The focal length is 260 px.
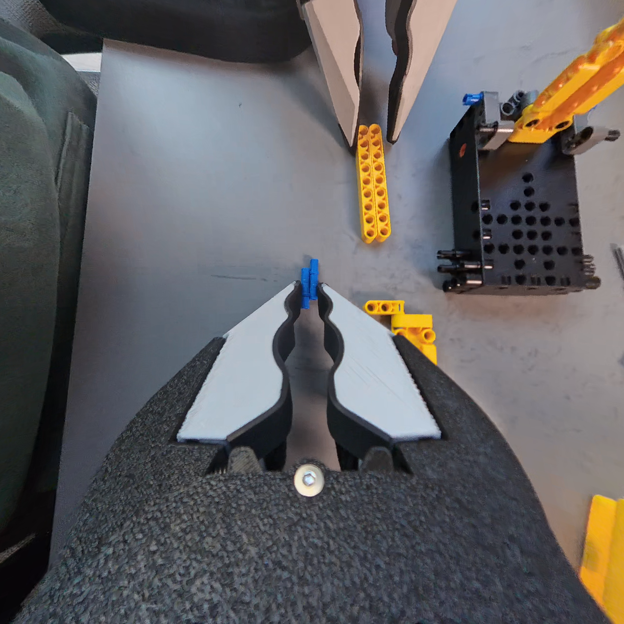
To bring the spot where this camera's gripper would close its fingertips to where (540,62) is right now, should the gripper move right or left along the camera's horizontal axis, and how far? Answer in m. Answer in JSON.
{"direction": "right", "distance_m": 0.157}

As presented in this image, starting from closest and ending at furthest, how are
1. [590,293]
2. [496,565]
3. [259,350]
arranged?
[496,565], [259,350], [590,293]

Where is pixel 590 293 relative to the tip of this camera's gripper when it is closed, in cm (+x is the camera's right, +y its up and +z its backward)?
(17.3, -0.3, -1.0)

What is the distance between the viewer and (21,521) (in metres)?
0.138

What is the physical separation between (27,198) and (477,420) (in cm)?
18.9

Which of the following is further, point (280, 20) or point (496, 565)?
point (280, 20)

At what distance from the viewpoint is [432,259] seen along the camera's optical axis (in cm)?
16.1

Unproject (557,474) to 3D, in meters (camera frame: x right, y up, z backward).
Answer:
(0.141, -0.093, -0.150)

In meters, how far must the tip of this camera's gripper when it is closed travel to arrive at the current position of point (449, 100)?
0.156

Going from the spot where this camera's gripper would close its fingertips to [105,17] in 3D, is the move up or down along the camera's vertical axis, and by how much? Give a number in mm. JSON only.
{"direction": "up", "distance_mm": 160}

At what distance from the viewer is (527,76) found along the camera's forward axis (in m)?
0.178

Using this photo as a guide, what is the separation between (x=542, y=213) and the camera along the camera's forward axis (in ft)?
0.461

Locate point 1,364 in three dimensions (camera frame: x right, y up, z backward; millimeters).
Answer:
(-127, -21, -107)

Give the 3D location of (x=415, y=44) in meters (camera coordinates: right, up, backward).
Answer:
(0.050, 0.129, -0.126)

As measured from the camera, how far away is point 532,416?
0.153 meters

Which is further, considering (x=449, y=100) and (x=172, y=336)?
(x=449, y=100)

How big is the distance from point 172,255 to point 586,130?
0.230m

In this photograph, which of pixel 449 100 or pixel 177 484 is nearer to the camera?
pixel 177 484

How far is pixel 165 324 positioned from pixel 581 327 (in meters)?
0.249

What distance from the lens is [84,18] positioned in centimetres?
15.8

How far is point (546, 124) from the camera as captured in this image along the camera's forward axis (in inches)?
5.34

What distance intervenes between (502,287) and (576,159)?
12.1 cm

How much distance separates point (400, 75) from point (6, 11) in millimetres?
353

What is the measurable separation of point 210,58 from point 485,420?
0.794 feet

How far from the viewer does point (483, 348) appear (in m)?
0.156

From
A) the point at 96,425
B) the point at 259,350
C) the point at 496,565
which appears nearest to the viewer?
the point at 496,565

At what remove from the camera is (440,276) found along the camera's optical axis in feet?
0.525
